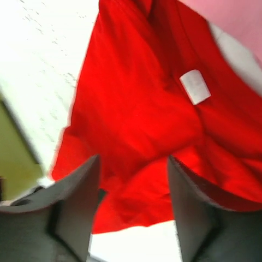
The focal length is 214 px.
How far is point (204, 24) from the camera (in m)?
0.153
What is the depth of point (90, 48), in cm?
23.2
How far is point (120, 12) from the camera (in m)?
0.180
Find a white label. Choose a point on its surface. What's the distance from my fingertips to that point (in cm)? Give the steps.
Where the fingertips would meet: at (133, 161), depth ≈ 14.9 cm
White label: at (195, 87), depth ≈ 16.6 cm
Forward = object depth - fingertip depth = 16.6 - 14.9 = 1.7 cm
Right of the fingertips ≈ 4.9 cm
Down from the fingertips ≈ -5.6 cm
Total distance = sqrt(forward^2 + right^2 + down^2) = sqrt(1.7^2 + 4.9^2 + (-5.6)^2) = 7.6 cm
